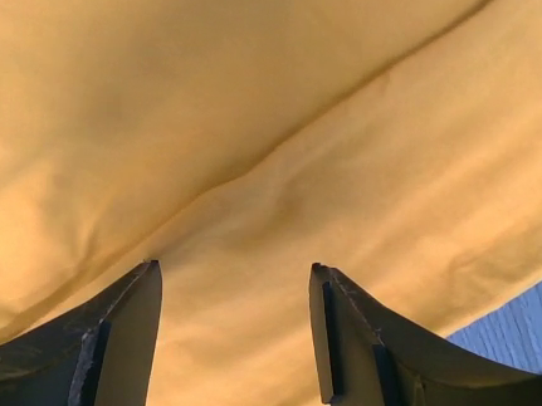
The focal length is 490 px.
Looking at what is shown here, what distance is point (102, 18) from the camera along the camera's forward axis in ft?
0.420

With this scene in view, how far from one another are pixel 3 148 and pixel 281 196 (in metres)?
0.085

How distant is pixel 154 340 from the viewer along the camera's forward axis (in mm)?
133

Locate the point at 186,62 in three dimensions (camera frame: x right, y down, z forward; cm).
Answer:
(-2.4, -3.9, 13.8)

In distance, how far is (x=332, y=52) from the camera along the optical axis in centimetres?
14.7

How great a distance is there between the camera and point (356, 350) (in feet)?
0.322

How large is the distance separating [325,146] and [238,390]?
0.108 meters

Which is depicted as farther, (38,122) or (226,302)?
(226,302)

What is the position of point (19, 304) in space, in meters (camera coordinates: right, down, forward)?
(-0.084, 0.034, 0.158)

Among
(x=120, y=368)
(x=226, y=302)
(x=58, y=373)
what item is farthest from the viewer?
(x=226, y=302)

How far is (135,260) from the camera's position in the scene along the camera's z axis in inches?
6.35

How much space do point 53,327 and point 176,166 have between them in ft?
0.235

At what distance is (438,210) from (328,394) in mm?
86

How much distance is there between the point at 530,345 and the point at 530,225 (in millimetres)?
68

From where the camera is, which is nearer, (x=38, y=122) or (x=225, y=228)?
(x=38, y=122)

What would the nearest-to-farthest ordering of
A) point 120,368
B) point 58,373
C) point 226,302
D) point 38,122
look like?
1. point 58,373
2. point 120,368
3. point 38,122
4. point 226,302

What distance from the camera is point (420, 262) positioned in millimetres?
191

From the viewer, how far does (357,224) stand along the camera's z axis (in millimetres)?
177

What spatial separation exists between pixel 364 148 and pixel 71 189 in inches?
3.68

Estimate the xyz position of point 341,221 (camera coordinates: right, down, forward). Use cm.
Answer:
(2.4, 0.7, 17.4)

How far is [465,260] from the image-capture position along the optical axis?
19.6 cm

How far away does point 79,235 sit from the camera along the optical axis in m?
0.153
